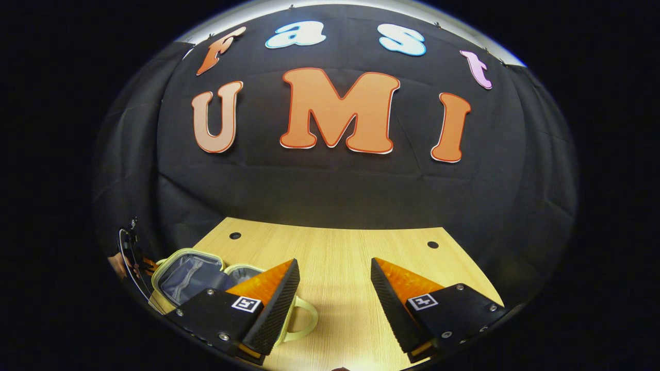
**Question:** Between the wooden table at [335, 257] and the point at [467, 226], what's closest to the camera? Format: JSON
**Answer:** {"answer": "wooden table at [335, 257]"}

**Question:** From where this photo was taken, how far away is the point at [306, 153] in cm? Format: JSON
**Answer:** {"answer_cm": 50.3}

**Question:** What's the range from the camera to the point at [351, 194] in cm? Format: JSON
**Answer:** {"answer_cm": 57.9}

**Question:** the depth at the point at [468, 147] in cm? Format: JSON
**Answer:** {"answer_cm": 44.9}

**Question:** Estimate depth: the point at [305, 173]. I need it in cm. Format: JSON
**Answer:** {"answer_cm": 54.1}

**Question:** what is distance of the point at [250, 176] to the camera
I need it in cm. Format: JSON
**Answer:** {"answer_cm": 55.5}

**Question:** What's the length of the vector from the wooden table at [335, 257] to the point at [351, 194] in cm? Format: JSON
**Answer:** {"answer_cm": 25.5}

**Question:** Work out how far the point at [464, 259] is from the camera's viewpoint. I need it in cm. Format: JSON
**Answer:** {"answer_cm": 45.6}

